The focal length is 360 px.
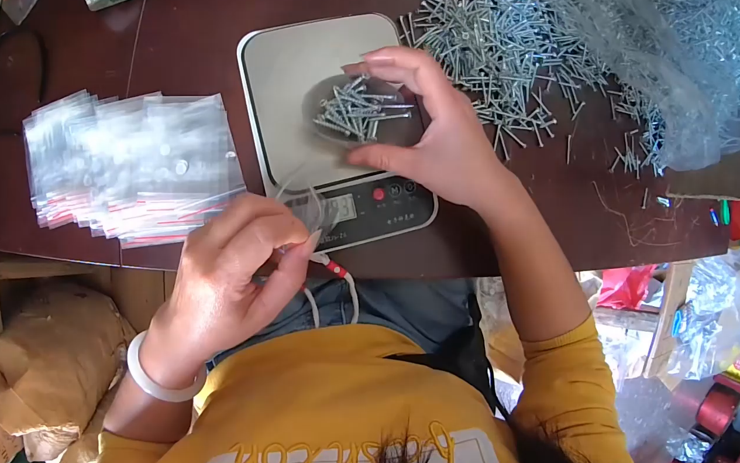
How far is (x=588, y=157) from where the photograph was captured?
40.4 cm

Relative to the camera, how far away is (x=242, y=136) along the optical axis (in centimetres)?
29.3

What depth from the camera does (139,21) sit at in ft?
0.854

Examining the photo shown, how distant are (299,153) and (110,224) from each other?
7.82 inches

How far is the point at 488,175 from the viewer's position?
0.807ft

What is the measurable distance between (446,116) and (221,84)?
0.663ft

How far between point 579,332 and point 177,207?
39.7 centimetres

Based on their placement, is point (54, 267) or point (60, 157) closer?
point (60, 157)

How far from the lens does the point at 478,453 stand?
20.7cm

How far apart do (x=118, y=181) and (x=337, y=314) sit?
10.21 inches

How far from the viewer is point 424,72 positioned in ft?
0.724

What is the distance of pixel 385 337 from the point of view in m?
0.369

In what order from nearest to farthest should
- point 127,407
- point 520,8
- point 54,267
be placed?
1. point 127,407
2. point 520,8
3. point 54,267

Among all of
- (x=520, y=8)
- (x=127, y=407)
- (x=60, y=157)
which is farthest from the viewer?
(x=520, y=8)

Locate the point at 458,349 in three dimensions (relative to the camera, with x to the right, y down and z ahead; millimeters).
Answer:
(112, 147, 424)

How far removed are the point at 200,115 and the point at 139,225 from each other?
117mm

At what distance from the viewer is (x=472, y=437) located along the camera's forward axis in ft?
0.716

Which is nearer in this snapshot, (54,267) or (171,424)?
(171,424)

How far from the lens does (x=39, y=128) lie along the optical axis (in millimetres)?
239

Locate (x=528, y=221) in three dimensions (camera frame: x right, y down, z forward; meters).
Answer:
(0.122, -0.007, 0.259)

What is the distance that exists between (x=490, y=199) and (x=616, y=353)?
117.4 centimetres

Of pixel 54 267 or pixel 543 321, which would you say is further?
pixel 54 267

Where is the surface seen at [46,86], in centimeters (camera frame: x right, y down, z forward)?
(-33.7, -14.9, 23.9)
